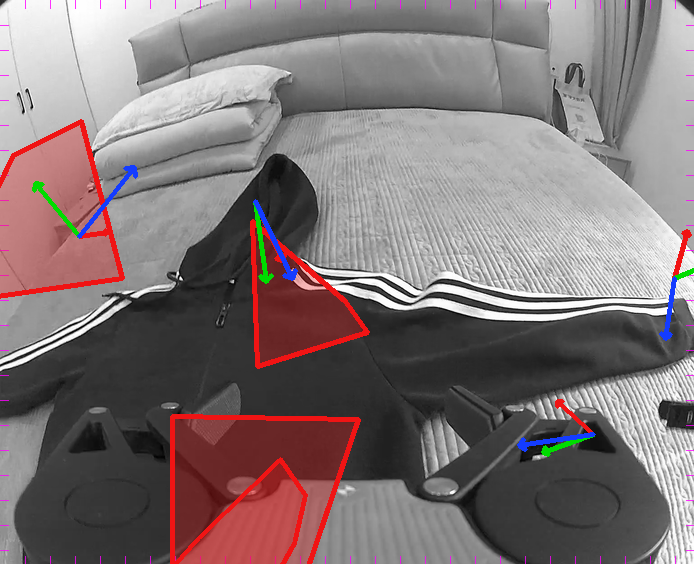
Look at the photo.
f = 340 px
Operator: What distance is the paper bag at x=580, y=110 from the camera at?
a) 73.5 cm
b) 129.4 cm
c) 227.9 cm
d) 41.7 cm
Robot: b)
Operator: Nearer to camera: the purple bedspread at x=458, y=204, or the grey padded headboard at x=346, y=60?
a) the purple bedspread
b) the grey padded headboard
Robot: a)
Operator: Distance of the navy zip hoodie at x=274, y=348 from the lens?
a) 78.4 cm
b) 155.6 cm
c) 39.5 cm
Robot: c)
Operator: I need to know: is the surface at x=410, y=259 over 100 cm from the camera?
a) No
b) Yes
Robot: a)
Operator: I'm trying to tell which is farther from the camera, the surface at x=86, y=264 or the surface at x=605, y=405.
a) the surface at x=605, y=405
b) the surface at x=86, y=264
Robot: b)
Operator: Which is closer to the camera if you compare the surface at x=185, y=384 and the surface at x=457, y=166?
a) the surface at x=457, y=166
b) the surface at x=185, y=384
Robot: b)
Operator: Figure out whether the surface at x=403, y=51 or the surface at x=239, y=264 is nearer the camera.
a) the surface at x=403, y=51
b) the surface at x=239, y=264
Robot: b)
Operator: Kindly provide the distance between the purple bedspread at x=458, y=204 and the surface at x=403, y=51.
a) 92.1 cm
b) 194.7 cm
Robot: a)
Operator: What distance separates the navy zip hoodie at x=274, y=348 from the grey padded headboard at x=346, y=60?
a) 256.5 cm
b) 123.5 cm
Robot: b)
